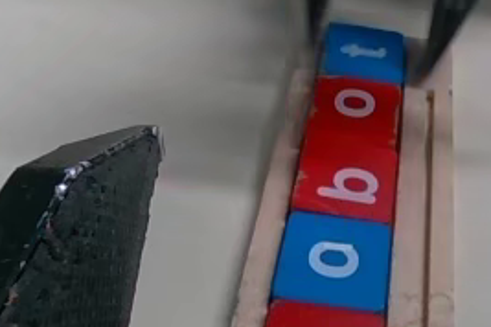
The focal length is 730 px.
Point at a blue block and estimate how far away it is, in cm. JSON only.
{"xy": [333, 258], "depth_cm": 22.1}
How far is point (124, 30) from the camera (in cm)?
30.8
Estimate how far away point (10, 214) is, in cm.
6.9
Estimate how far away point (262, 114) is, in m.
0.277
